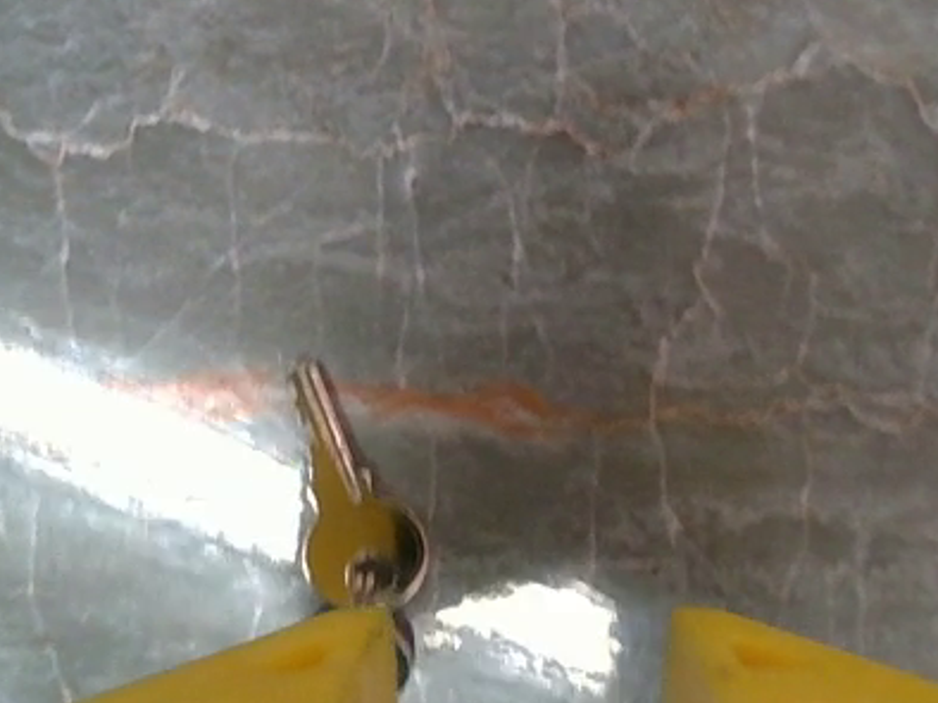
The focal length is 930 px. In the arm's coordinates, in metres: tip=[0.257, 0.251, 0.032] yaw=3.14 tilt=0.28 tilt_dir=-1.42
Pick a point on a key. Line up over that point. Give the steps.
Key: at (341, 494)
Spot straight below the gripper: (538, 573)
Offset right in the picture ≈ -0.023 m
Offset up in the picture ≈ 0.010 m
Picture right, in the arm's axes = (cos(yaw), sin(yaw)) = (cos(3.14), sin(3.14)) = (-1.000, 0.002)
Picture up, in the arm's axes = (-sin(yaw), cos(yaw)) = (-0.002, -1.000)
Move = offset right × picture right + offset up × picture up = -0.023 × (-1.000, 0.002) + 0.010 × (-0.002, -1.000) = (0.023, -0.010) m
New position = tip + move = (0.257, 0.251) + (0.023, -0.010) = (0.280, 0.241) m
Length of the move = √(0.023² + (-0.010)²) = 0.025 m
Lined up before the move (within 0.02 m)? 0.025 ≥ 0.02, so no
